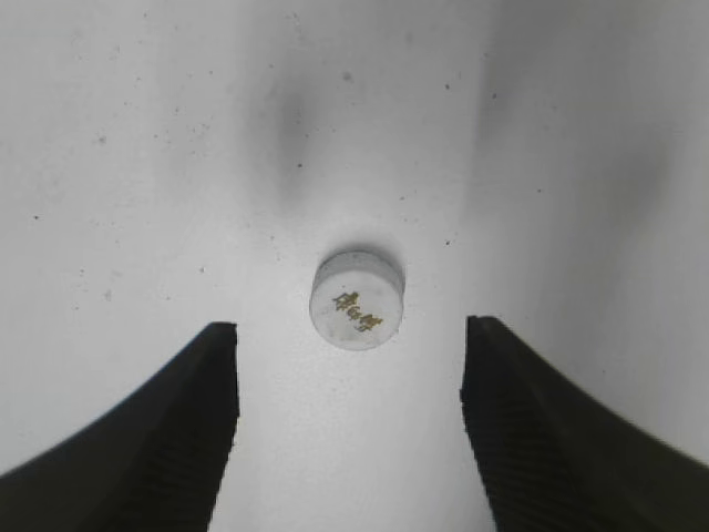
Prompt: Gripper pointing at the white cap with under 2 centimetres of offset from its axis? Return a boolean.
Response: true

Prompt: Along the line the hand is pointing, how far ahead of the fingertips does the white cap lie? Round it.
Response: 5 centimetres

